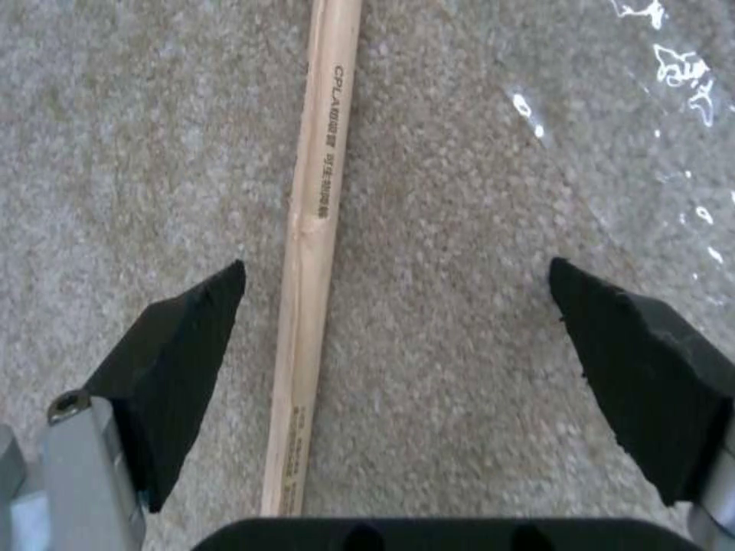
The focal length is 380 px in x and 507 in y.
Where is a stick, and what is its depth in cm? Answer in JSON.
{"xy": [330, 54], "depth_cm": 11.7}
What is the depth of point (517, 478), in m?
0.124
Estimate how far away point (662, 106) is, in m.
0.110
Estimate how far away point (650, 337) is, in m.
0.081
